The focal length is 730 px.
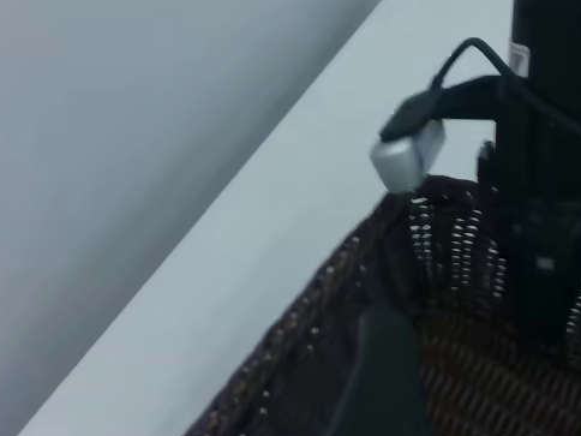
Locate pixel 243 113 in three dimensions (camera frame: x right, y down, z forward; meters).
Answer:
(-0.056, -0.125, 0.874)

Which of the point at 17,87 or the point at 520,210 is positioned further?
the point at 17,87

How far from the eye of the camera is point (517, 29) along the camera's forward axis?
1.256 ft

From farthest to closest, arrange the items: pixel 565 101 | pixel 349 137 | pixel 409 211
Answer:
1. pixel 349 137
2. pixel 409 211
3. pixel 565 101

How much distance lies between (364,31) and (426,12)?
0.077 metres

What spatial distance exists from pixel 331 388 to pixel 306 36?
508mm

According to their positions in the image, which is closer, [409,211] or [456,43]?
[409,211]

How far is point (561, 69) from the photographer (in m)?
0.378

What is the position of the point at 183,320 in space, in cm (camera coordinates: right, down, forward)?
(-10.6, 10.1, 73.1)

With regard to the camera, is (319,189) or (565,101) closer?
(565,101)

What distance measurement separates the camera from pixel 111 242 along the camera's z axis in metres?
0.781

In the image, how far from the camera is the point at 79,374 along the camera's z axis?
0.732m

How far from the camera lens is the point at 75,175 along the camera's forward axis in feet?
2.327

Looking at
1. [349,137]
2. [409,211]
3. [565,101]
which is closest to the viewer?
[565,101]

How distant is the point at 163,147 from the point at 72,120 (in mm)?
127

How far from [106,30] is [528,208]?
0.419 metres

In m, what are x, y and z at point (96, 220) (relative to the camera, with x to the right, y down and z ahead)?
(-0.197, 0.002, 0.754)

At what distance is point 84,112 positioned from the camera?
689 millimetres

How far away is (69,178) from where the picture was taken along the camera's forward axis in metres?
0.705

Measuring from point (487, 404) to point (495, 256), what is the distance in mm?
117

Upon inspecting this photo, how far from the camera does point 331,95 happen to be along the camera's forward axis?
84.3cm

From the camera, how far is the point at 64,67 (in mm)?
652
